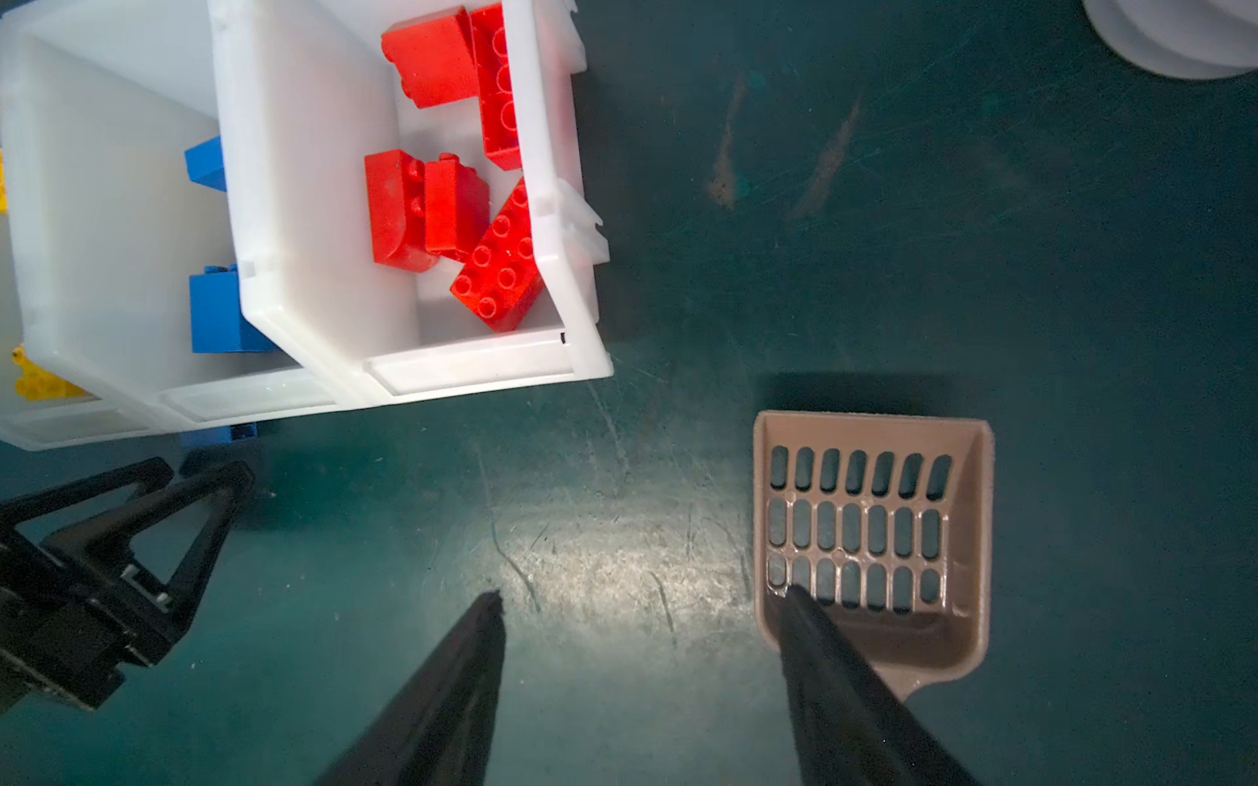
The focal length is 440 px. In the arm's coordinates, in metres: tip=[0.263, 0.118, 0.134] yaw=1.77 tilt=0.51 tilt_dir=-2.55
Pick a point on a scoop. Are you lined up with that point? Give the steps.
Scoop: at (872, 531)
Spot straight below the gripper: (679, 474)
Error right in the image ~ 0.087 m
Error up in the image ~ -0.021 m
Image right, in the arm's axes = (cos(yaw), sin(yaw)) = (cos(1.77), sin(1.77)) = (-0.198, 0.980)
Image up, in the arm's axes = (-sin(yaw), cos(yaw)) = (-0.980, -0.198)
Move = error right * image right + error up * image up = 0.087 * (-0.198, 0.980) + (-0.021) * (-0.980, -0.198) = (0.003, 0.089) m
Goal = tip + move = (0.263, 0.118) + (0.003, 0.089) = (0.266, 0.207) m
Length of the move = sqrt(0.003**2 + 0.089**2) = 0.089 m
Lined up (within 0.02 m)? 0.089 >= 0.02, so no
